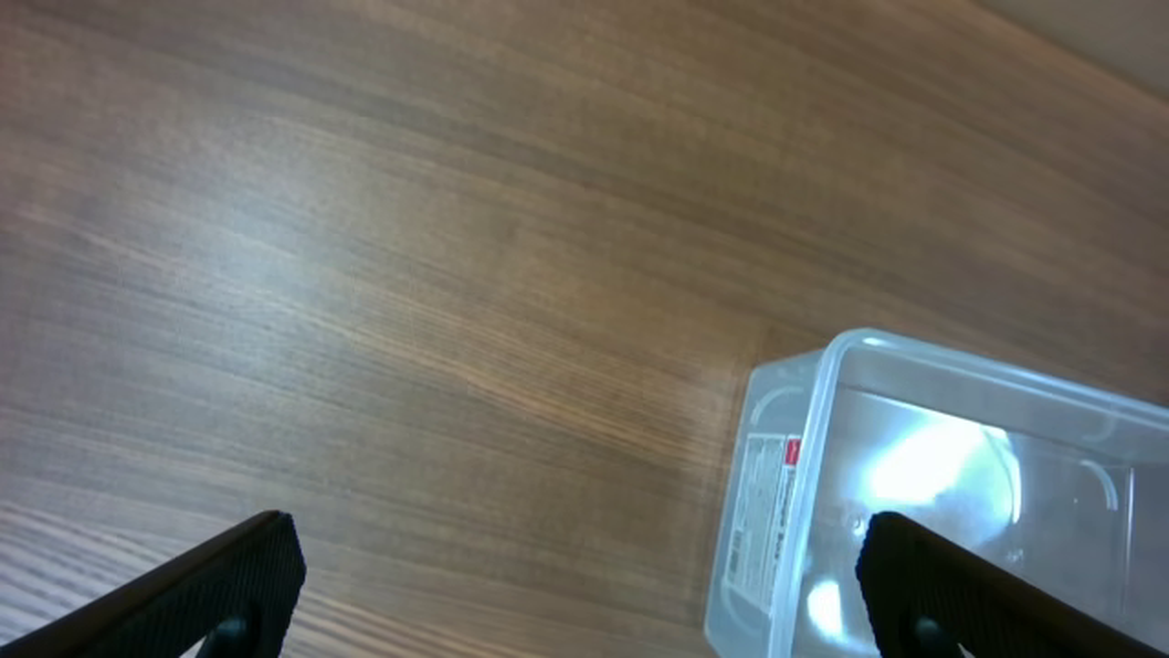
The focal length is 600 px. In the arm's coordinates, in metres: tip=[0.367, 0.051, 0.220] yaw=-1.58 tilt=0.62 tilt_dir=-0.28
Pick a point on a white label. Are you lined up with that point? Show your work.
White label: at (773, 448)
Going straight down, the gripper lands at: (502, 448)
Offset right in the image ≈ 0.125 m
Offset up in the image ≈ 0.005 m
Image right, in the arm's axes = (cos(yaw), sin(yaw)) = (cos(-1.58), sin(-1.58)) = (-0.009, -1.000)
Image up, in the arm's axes = (-sin(yaw), cos(yaw)) = (1.000, -0.009)
Move = offset right × image right + offset up × image up = 0.125 × (-0.009, -1.000) + 0.005 × (1.000, -0.009) = (0.004, -0.125) m
Goal = tip + move = (0.367, 0.051) + (0.004, -0.125) = (0.371, -0.074) m
Length of the move = √(0.004² + (-0.125)²) = 0.125 m
Lined up (within 0.02 m)? 0.125 ≥ 0.02, so no
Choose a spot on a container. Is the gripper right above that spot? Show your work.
Container: at (903, 426)
Going straight down, the gripper lands at: (502, 448)
Offset right in the image ≈ 0.248 m
Offset up in the image ≈ 0.014 m
Image right, in the arm's axes = (cos(yaw), sin(yaw)) = (cos(-1.58), sin(-1.58)) = (-0.009, -1.000)
Image up, in the arm's axes = (-sin(yaw), cos(yaw)) = (1.000, -0.009)
Move = offset right × image right + offset up × image up = 0.248 × (-0.009, -1.000) + 0.014 × (1.000, -0.009) = (0.012, -0.248) m
Goal = tip + move = (0.367, 0.051) + (0.012, -0.248) = (0.379, -0.197) m
Length of the move = √(0.012² + (-0.248)²) = 0.248 m
Lined up (within 0.02 m)? 0.248 ≥ 0.02, so no
